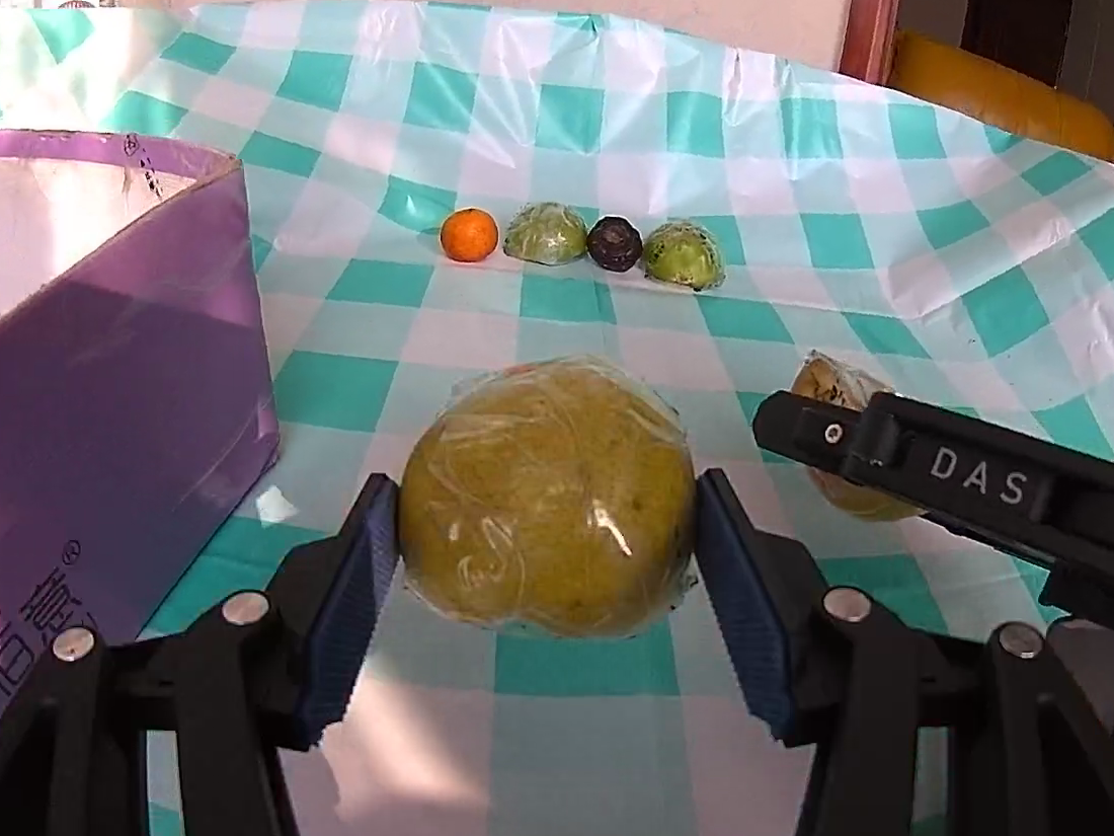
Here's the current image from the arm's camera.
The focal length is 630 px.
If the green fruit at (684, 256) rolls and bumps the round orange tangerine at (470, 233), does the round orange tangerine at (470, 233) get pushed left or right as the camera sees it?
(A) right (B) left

B

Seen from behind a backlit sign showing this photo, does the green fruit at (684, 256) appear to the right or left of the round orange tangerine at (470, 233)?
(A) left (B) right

A

